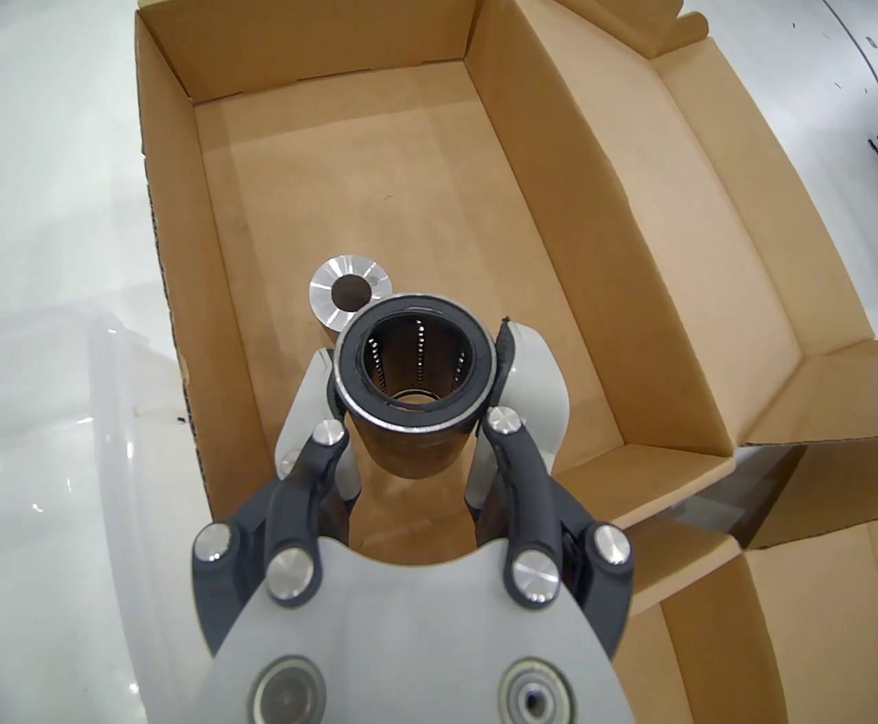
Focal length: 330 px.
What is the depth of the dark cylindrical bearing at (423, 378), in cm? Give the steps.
Real span ≈ 5.0 cm
Endpoints: (352, 417), (492, 341)
Apparent span = √((492 − 352)² + (417 − 341)²) = 159 px
Depth = focal length × real span / apparent span = 330 × 5.0 / 159 = 10.4 cm
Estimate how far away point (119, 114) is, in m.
0.211
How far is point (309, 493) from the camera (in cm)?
7.2
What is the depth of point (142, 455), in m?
0.172
